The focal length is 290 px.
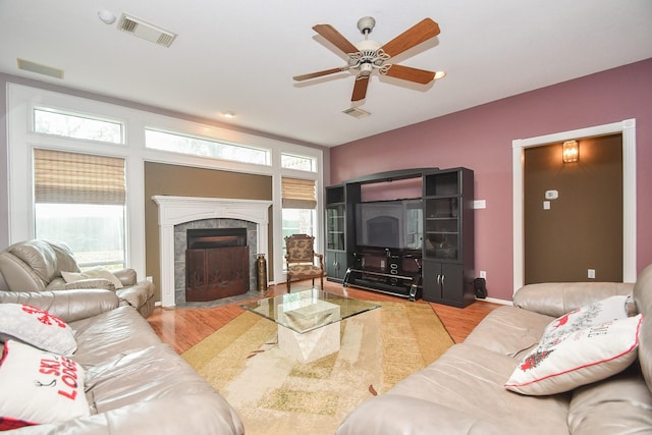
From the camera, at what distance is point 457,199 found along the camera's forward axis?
404 centimetres

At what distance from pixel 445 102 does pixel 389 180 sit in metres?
1.50

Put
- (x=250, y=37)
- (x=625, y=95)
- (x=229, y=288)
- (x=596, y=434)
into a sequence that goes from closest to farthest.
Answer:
(x=596, y=434) → (x=250, y=37) → (x=625, y=95) → (x=229, y=288)

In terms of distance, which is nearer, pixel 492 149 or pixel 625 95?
pixel 625 95

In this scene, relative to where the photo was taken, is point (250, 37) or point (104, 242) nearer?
point (250, 37)

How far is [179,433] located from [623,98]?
183 inches

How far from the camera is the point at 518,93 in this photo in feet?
12.4

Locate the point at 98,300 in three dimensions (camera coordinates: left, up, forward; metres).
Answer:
(1.74, -0.63, 2.24)

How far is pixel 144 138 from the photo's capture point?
3969 millimetres

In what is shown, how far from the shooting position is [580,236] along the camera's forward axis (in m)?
4.13

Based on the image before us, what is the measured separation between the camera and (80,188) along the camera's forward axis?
3547mm

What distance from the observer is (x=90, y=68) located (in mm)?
3047

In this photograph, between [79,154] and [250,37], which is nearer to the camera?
[250,37]

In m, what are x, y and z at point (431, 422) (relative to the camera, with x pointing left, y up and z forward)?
(-0.30, -0.58, 0.83)

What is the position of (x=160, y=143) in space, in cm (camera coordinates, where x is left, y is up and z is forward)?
(237, 107, 419)

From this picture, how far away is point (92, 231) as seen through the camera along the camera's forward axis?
3693 millimetres

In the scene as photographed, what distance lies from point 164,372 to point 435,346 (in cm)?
226

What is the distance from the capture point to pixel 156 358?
59.9 inches

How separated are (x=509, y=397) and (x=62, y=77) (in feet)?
15.6

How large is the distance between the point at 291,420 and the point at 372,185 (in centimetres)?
440

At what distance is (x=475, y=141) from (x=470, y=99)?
0.61 meters

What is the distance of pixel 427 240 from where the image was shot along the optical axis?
4309 mm

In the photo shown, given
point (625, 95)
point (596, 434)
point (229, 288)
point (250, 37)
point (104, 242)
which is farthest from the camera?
point (229, 288)
